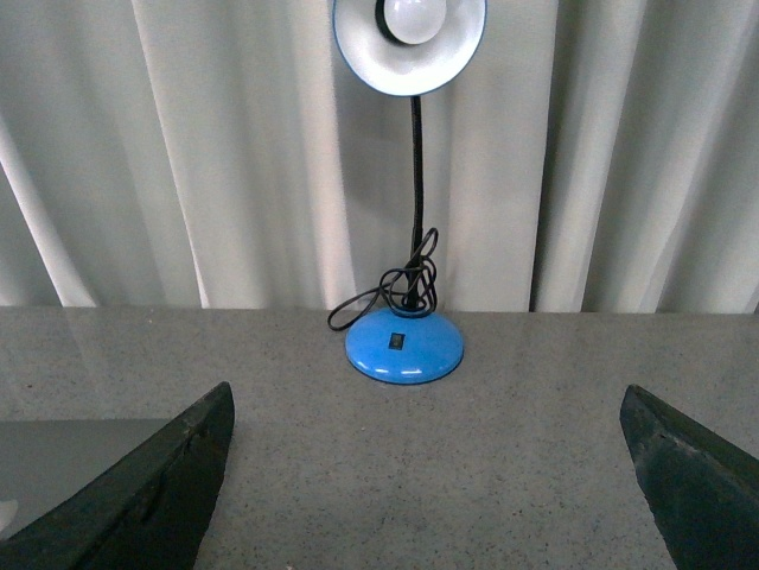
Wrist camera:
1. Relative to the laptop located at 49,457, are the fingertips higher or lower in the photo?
higher
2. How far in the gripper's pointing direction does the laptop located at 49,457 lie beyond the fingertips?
~203 millimeters
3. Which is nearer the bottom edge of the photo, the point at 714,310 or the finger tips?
the finger tips
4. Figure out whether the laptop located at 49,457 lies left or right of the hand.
left
